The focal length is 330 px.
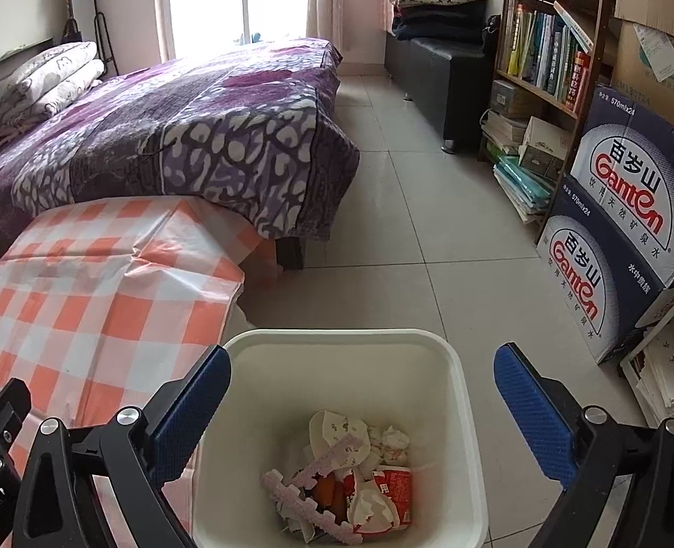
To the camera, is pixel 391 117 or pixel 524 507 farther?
pixel 391 117

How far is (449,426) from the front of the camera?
0.861 ft

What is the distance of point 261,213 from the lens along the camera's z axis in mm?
519

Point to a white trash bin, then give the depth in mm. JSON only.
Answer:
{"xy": [448, 388], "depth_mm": 270}

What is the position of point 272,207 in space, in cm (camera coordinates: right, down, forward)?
(-10.4, -10.6, 50.9)

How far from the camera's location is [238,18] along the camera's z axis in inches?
73.18

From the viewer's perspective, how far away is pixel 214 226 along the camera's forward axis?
53.3 centimetres

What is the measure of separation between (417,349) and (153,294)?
0.298 meters

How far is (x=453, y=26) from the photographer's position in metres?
1.211

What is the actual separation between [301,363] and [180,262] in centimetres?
20.9

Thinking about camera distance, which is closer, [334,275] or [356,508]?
[356,508]

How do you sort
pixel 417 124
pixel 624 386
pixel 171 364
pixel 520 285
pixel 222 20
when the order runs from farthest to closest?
1. pixel 222 20
2. pixel 417 124
3. pixel 520 285
4. pixel 624 386
5. pixel 171 364

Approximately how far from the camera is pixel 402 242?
0.785 meters

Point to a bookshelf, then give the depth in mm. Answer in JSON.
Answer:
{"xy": [549, 45], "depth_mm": 577}

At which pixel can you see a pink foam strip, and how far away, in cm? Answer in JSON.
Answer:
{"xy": [313, 509], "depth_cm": 32.7}

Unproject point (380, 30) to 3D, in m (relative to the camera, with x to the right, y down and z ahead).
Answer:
(0.283, -1.771, 1.877)

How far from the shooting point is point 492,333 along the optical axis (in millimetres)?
589

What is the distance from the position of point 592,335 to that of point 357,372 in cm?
54.2

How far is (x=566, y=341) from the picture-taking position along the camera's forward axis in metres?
0.553

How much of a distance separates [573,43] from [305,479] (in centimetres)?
100.5

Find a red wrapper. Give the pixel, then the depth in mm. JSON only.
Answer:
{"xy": [396, 489], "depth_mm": 364}
